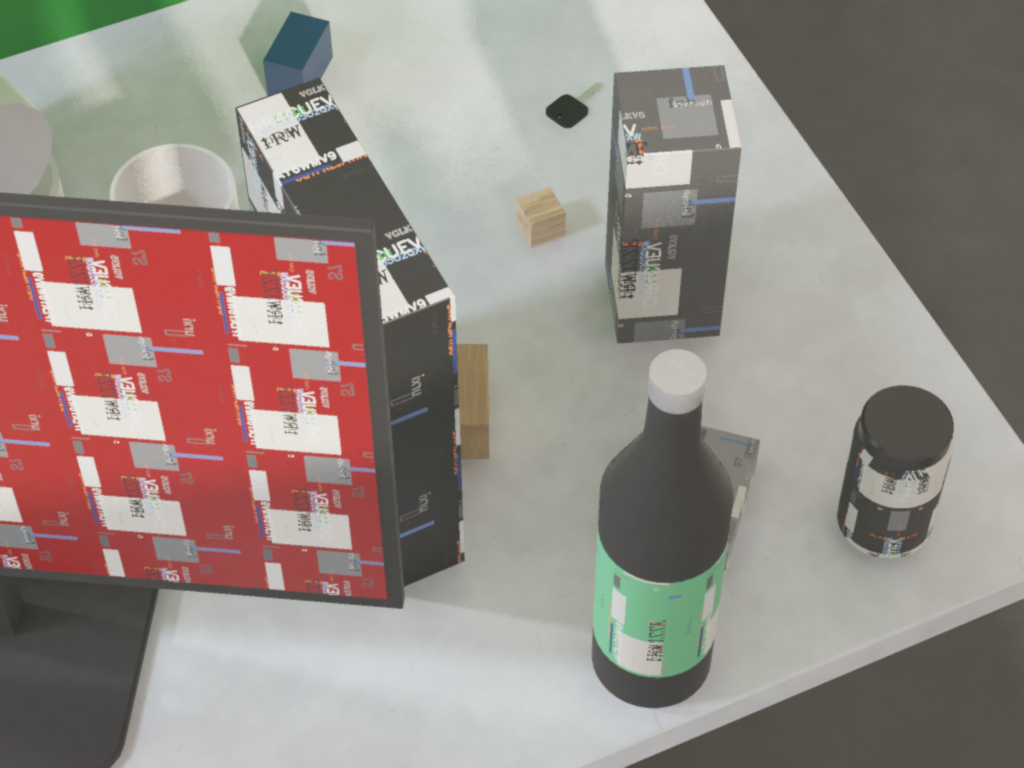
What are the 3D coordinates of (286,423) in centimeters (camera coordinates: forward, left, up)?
(119.6, 11.9, -2.1)

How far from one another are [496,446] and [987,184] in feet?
3.953

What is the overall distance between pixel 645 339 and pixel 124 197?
37.8 cm

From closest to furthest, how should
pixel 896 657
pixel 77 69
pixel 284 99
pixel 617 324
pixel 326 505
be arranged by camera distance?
1. pixel 326 505
2. pixel 284 99
3. pixel 617 324
4. pixel 77 69
5. pixel 896 657

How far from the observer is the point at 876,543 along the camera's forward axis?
1459mm

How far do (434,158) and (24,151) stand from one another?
30.5 centimetres

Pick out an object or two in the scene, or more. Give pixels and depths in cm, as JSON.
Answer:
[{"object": "cube", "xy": [540, 217], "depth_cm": 161.5}, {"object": "jar", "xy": [895, 471], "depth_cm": 139.8}]

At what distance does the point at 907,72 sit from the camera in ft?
8.771

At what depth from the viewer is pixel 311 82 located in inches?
53.10

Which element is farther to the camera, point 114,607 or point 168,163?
point 168,163

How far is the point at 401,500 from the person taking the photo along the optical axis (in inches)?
54.55

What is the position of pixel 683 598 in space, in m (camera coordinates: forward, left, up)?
(1.309, -0.099, -0.124)

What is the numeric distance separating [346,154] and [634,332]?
0.330 metres

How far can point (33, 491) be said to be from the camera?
1.275 metres

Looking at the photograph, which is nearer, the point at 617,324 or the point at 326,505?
the point at 326,505

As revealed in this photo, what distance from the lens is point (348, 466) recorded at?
1.223 m

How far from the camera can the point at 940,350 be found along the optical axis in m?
1.578

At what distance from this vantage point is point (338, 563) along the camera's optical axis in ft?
4.282
